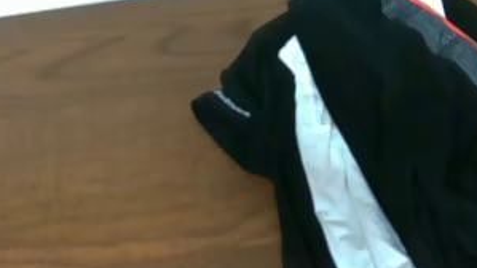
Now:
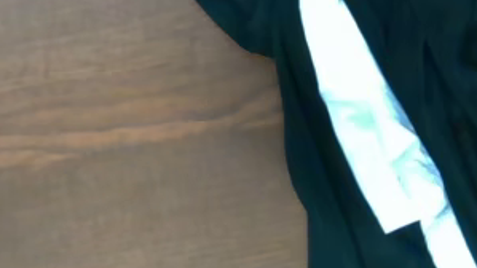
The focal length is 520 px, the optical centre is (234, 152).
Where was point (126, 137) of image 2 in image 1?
[130, 253]
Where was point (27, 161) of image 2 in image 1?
out of view
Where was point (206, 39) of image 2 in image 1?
[208, 158]
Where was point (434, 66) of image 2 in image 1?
[422, 190]
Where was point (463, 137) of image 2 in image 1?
[452, 260]
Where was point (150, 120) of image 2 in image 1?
[154, 236]
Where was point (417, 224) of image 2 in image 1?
out of view
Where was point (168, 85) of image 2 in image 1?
[171, 202]
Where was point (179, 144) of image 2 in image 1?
[181, 260]
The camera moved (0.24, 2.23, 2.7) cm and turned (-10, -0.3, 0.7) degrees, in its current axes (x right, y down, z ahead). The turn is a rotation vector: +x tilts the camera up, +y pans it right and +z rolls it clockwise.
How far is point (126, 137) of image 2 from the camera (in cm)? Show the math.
In image 1: (130, 253)
Lens distortion: small
Without the rotation = (130, 253) rotated by (10, 0.3, -0.7) degrees = (135, 162)
Shift in y = 162 - 137 = 25 px
Pixels from centre = 162 - 152 = 10 px
Depth = (focal length · move down - pixels from centre · move ahead) / shift = (520 · 2.23 - 10 · 2.7) / 25 = (1159.6 - 27) / 25 = 1132.6 / 25 = 45.3 cm
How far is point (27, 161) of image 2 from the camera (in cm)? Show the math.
In image 1: out of view, so can't triangulate
Estimated depth ≈ 45.1 cm
